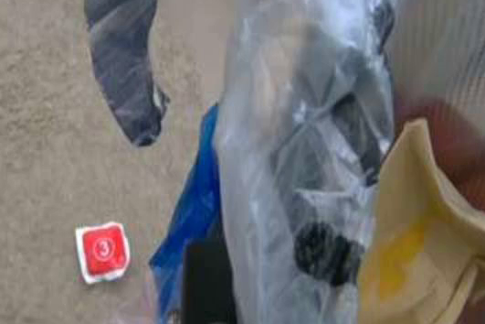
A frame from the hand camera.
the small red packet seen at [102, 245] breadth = 5 cm
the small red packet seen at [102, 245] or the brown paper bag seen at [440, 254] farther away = the small red packet
